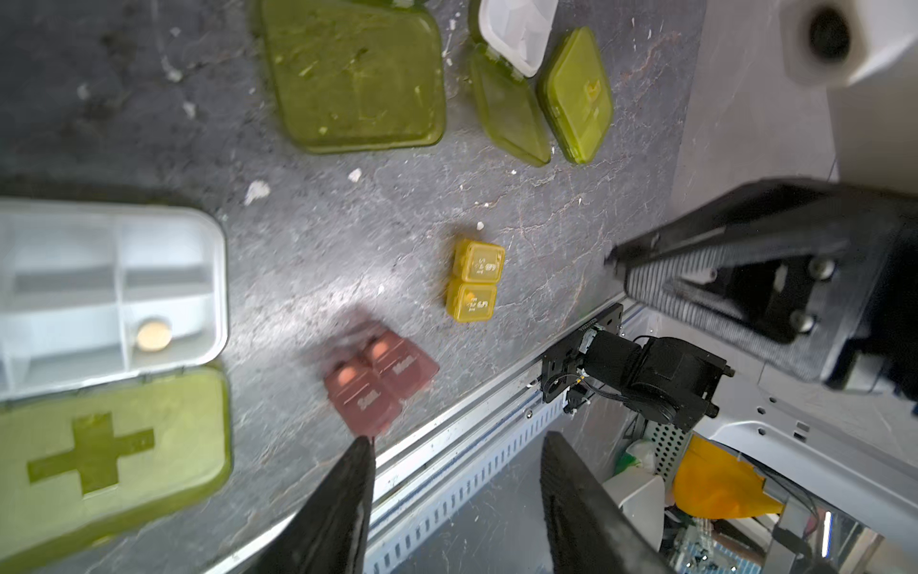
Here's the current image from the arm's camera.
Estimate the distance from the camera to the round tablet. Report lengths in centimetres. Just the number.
13
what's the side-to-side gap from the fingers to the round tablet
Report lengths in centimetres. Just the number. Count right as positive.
-13
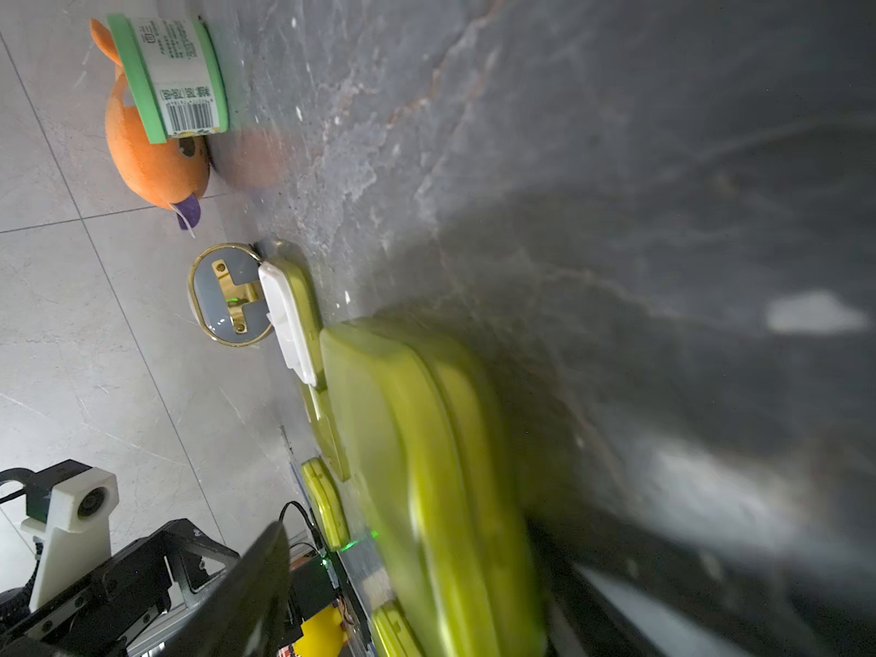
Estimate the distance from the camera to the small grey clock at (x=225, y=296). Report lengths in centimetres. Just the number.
30
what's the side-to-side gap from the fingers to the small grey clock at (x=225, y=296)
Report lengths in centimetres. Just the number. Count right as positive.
-15
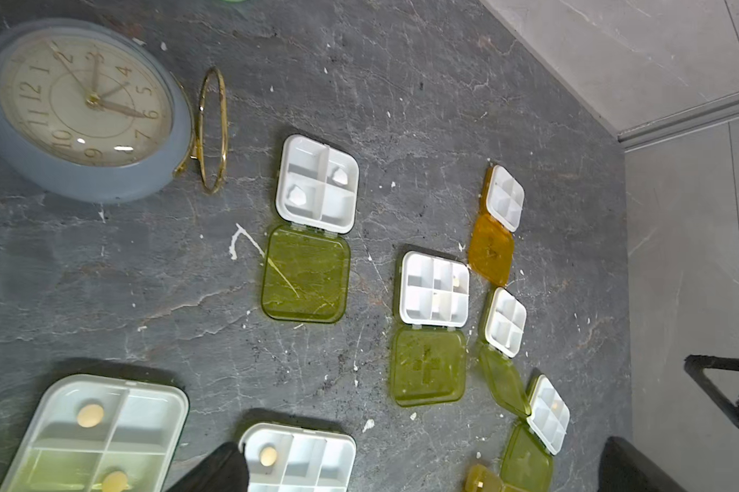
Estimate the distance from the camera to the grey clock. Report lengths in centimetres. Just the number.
18
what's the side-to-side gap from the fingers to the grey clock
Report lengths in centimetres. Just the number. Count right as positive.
-17
